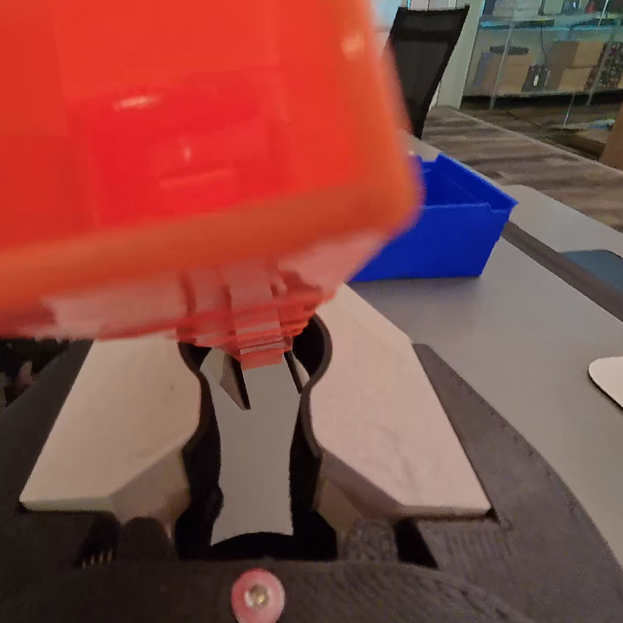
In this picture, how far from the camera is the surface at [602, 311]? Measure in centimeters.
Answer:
About 54.3 cm
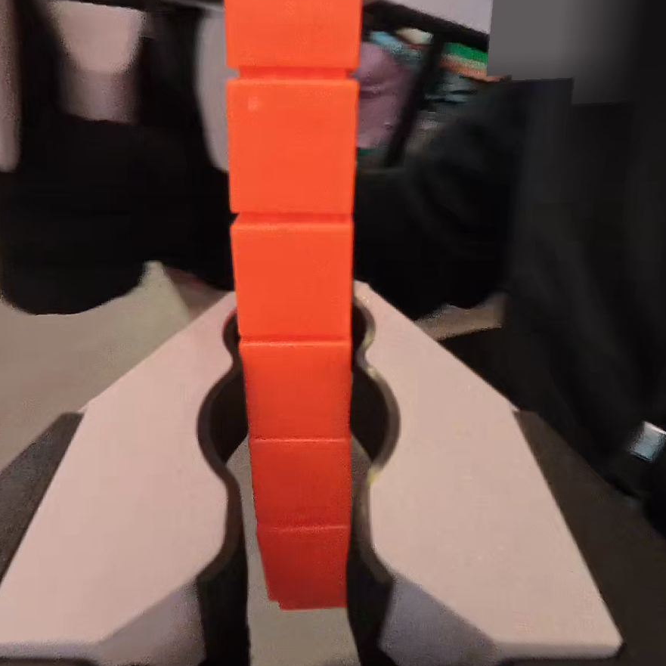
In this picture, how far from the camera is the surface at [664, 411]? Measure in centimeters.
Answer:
About 27.4 cm
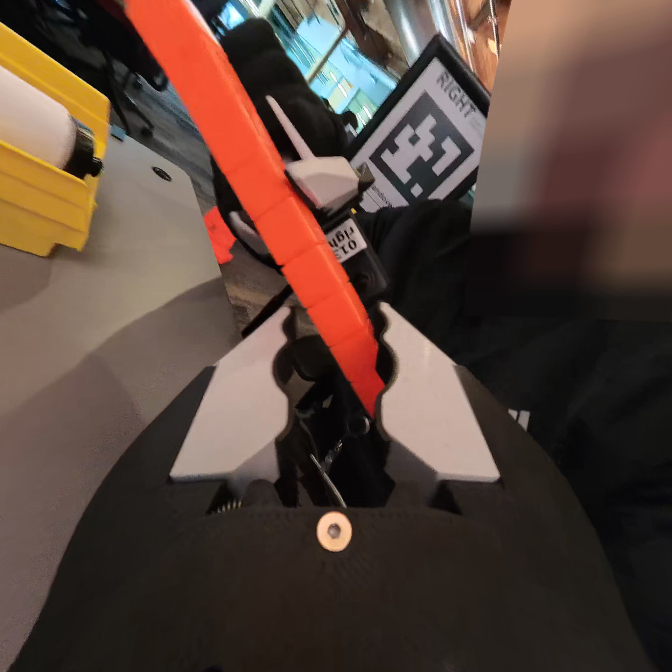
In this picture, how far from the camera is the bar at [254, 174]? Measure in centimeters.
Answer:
About 10.6 cm
